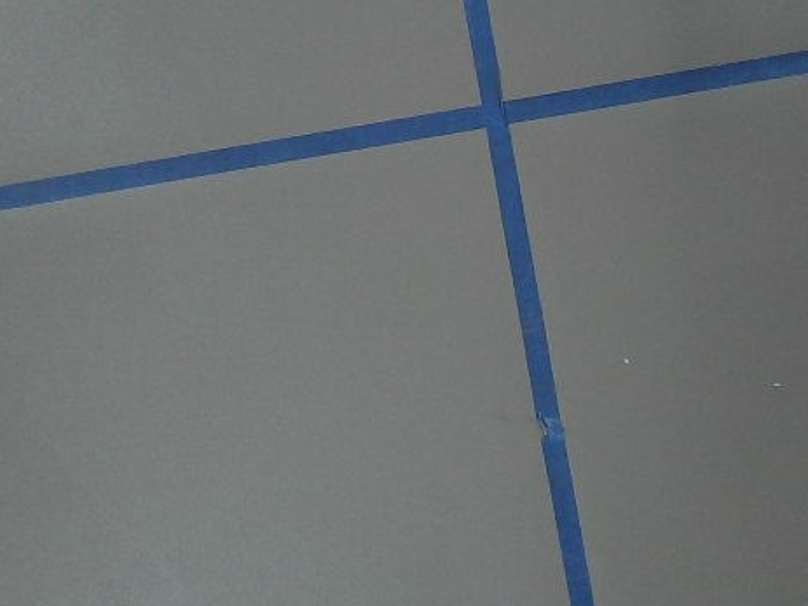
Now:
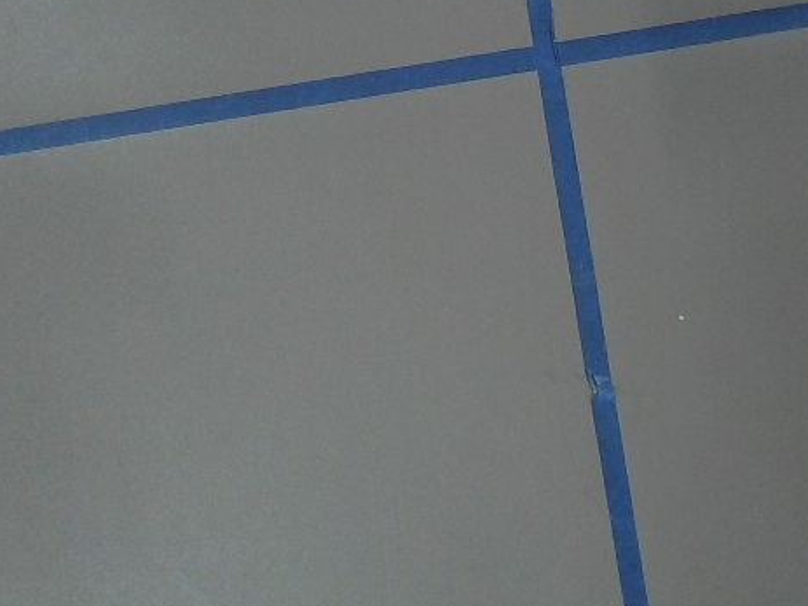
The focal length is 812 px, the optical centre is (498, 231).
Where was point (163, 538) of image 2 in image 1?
[134, 578]
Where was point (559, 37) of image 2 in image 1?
[506, 96]
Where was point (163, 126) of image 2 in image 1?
[130, 185]
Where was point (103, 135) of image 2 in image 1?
[73, 194]
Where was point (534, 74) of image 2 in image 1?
[483, 131]
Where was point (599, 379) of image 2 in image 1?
[549, 421]
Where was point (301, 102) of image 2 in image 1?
[261, 160]
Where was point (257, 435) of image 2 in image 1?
[223, 479]
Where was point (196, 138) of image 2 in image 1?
[162, 196]
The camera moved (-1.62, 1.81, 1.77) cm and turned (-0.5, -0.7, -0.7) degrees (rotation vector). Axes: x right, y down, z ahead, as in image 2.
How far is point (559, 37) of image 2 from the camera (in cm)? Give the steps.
In image 1: (506, 96)
Lens distortion: small
Without the rotation = (506, 96) rotated by (0.5, 0.7, 0.7) degrees = (518, 89)
Shift in y = 89 - 37 = 52 px
Pixels from centre = 89 - 231 = -142 px
Depth = (focal length * move down - pixels from centre * move ahead) / shift = (812 * 1.81 - (-142) * 1.77) / 52 = (1469.72 - (-251.34)) / 52 = 1721.06 / 52 = 33.1 cm
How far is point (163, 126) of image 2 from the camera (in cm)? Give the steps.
In image 1: (130, 185)
Lens distortion: small
Without the rotation = (130, 185) rotated by (0.5, 0.7, 0.7) degrees = (142, 174)
Shift in y = 174 - 126 = 48 px
Pixels from centre = 174 - 231 = -57 px
Depth = (focal length * move down - pixels from centre * move ahead) / shift = (812 * 1.81 - (-57) * 1.77) / 48 = (1469.72 - (-100.89)) / 48 = 1570.61 / 48 = 32.7 cm
